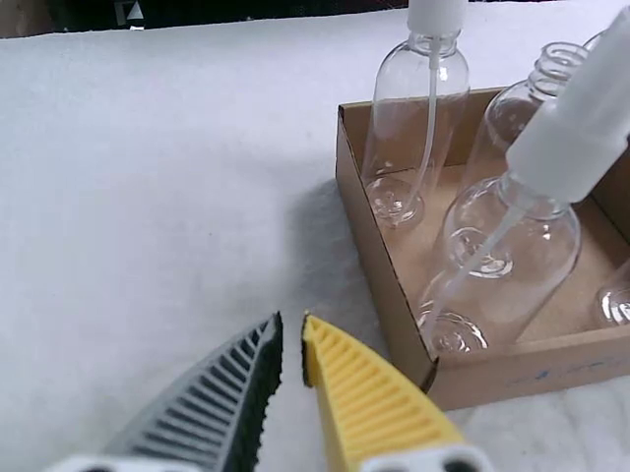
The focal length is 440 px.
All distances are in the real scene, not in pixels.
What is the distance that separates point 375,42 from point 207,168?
0.707ft

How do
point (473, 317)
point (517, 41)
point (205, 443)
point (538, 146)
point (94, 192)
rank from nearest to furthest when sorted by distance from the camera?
1. point (205, 443)
2. point (538, 146)
3. point (473, 317)
4. point (94, 192)
5. point (517, 41)

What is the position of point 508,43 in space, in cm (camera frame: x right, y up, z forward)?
(17.9, 18.0, 41.4)

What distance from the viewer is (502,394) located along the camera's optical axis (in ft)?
0.66

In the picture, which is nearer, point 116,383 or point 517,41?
point 116,383

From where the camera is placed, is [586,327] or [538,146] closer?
[538,146]

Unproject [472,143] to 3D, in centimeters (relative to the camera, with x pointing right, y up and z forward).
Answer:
(10.2, 6.1, 29.0)

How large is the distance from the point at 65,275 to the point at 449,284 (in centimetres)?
20.6

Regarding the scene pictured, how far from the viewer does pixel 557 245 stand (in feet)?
0.48

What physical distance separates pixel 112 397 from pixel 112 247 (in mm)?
91

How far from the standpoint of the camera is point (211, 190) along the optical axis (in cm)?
29.2

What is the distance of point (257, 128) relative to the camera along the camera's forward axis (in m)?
0.33

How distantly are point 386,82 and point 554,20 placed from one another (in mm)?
347

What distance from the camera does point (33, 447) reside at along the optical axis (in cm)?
19.3

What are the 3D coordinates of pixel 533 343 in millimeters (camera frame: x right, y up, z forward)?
(81, -40, 166)

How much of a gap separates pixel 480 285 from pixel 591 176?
62mm

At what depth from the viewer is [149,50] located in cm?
39.9

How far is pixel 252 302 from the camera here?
24.0 centimetres

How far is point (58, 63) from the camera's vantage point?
0.38 m

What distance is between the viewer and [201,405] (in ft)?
0.28

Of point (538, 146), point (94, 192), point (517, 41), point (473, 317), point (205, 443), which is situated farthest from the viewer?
point (517, 41)

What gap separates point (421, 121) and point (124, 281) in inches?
7.07

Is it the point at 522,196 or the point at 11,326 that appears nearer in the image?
the point at 522,196
